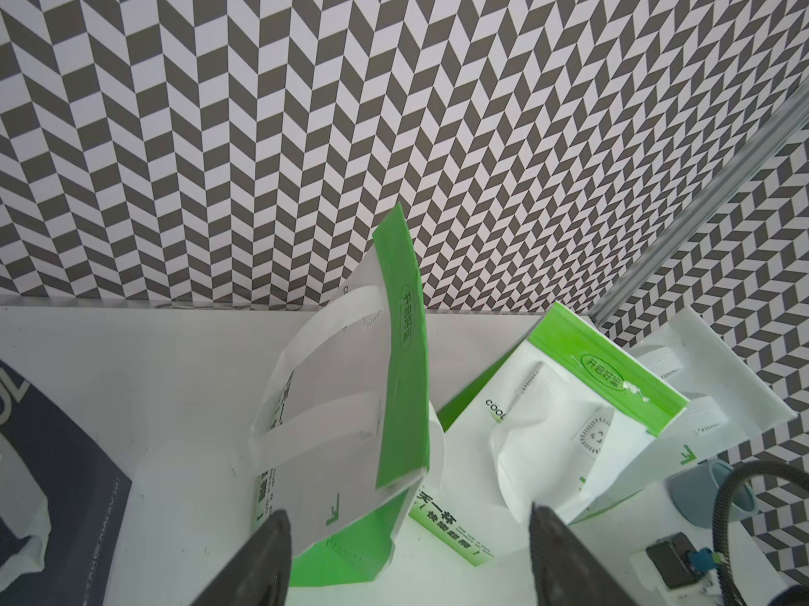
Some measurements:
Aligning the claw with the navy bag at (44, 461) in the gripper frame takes 215 millimetres to the left and 79 millimetres down.
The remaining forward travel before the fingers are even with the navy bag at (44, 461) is 92 millimetres.
